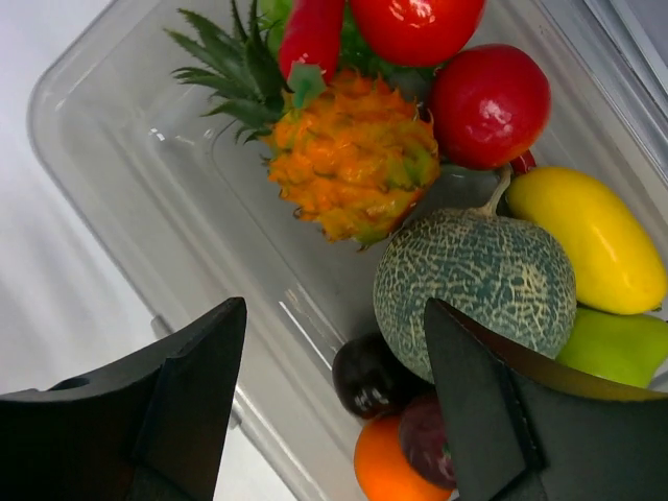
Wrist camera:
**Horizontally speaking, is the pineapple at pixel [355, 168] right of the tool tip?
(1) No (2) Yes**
2

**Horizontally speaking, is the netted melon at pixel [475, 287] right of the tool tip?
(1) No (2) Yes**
2

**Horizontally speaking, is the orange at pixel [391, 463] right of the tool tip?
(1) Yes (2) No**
1

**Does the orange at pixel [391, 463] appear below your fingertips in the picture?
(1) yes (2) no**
1

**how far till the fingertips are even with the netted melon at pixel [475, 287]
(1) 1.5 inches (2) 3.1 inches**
1

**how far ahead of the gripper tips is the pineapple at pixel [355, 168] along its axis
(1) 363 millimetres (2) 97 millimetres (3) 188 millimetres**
2

